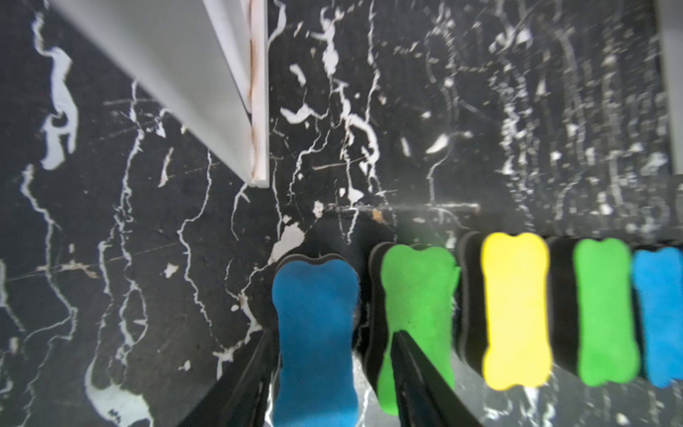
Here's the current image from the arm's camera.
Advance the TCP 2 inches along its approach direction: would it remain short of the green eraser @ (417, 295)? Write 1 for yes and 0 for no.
0
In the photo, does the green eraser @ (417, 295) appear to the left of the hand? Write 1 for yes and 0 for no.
0
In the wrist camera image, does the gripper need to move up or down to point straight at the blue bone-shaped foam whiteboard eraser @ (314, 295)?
Up.
